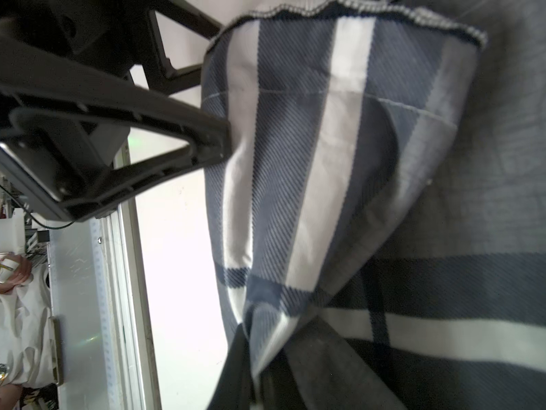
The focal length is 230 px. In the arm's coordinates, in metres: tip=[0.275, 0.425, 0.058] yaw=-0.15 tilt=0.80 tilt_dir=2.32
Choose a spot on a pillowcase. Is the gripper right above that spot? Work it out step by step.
Pillowcase: at (315, 178)
Where the gripper would land: (303, 300)
Gap right in the image ≈ 0.031 m
Gap up in the image ≈ 0.057 m
Image right, in the arm's axes = (cos(yaw), sin(yaw)) = (cos(-0.15), sin(-0.15)) = (0.989, -0.149)
Image up, in the arm's axes = (-sin(yaw), cos(yaw)) = (0.149, 0.989)
Move = gap right · image right + gap up · image up = 0.031 · (0.989, -0.149) + 0.057 · (0.149, 0.989) = (0.039, 0.052) m
Goal = tip + move = (0.275, 0.425) + (0.039, 0.052) = (0.314, 0.477) m
Length of the move = √(0.039² + 0.052²) = 0.065 m
Lined up (within 0.02 m)? 0.065 ≥ 0.02, so no
